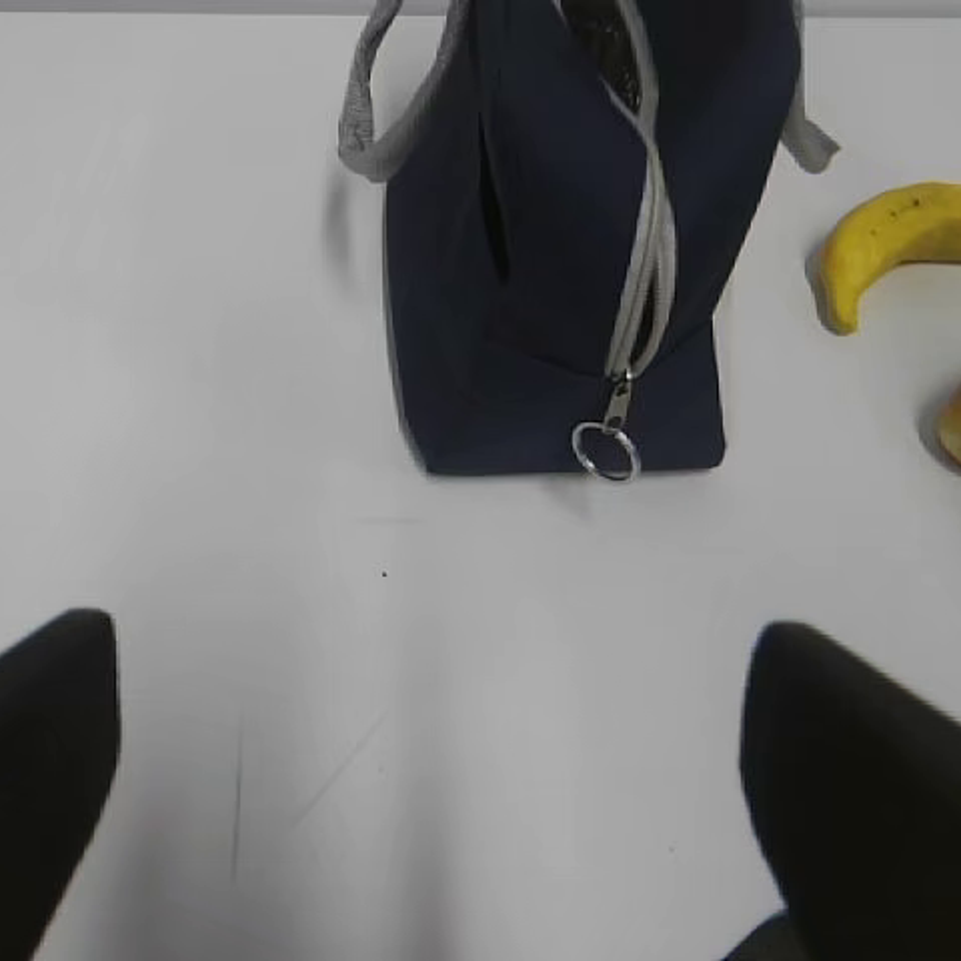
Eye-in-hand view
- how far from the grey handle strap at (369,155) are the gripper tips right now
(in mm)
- About 364 millimetres from the grey handle strap at (369,155).
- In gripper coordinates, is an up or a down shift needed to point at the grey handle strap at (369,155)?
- For pointing at the grey handle strap at (369,155), the required vertical shift in gripper coordinates is up.
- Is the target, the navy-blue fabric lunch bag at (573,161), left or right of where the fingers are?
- Right, that's it.
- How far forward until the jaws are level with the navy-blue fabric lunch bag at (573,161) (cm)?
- About 23.4 centimetres.
